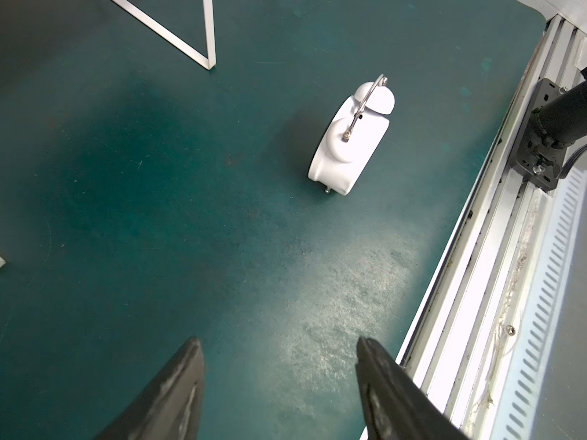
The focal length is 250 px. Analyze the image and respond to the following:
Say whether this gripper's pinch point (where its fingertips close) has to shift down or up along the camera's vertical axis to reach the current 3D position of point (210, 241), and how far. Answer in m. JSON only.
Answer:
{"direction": "up", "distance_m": 0.028}

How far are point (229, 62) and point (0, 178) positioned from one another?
0.263m

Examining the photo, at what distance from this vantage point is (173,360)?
83mm

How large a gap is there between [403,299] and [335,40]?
0.343 meters

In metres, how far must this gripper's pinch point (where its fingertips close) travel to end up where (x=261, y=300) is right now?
0.151

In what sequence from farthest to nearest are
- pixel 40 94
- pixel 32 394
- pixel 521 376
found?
1. pixel 521 376
2. pixel 40 94
3. pixel 32 394

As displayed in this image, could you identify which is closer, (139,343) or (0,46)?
(139,343)

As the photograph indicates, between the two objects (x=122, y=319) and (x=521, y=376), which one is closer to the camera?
(x=122, y=319)

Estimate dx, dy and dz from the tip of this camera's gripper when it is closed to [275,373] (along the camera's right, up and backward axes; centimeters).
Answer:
(-1.3, -8.3, -13.3)

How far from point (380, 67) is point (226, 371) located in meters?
0.411

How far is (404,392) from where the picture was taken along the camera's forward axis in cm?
7.0

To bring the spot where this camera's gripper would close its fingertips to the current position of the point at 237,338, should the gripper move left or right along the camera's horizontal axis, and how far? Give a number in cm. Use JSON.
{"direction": "left", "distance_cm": 4.8}

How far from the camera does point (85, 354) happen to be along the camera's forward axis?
0.659ft

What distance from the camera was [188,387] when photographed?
78 mm

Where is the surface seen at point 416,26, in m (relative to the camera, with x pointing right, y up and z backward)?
(0.201, 0.298, -0.405)

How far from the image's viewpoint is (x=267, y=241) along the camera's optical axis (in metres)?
0.260

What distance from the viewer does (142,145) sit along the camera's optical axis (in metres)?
0.257

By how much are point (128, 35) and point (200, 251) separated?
0.883ft

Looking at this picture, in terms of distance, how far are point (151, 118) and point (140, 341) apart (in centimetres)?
21.5

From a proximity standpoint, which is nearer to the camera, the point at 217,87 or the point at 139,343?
the point at 139,343

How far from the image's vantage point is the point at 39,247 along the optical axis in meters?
0.212

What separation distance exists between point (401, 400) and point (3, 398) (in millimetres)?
288

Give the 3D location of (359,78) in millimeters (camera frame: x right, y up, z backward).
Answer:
(92, 188, -348)

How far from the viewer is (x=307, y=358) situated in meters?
0.239

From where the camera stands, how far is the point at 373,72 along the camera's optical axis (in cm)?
35.7

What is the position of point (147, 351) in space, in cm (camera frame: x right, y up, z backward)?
(-12.7, -10.6, -21.1)

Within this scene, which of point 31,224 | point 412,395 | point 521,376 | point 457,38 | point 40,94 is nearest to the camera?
point 412,395
